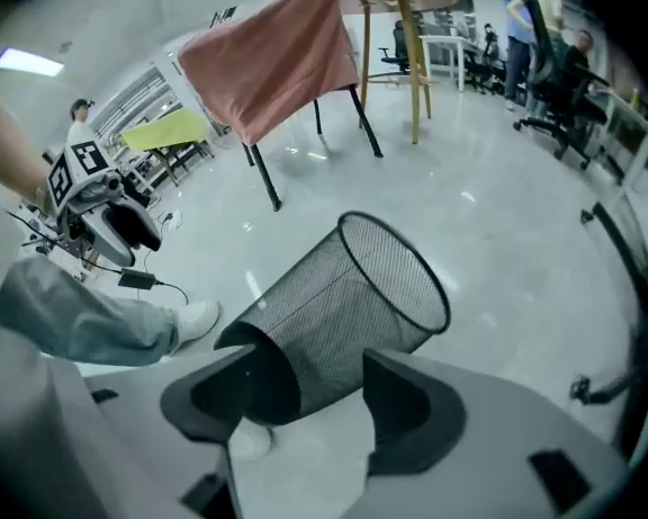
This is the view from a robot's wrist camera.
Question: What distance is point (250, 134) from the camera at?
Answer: It's about 47.9 centimeters away.

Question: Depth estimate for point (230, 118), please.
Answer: The camera is 43.6 centimeters from point (230, 118).

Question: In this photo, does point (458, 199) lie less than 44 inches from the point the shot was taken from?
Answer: yes

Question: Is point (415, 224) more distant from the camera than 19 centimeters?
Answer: yes

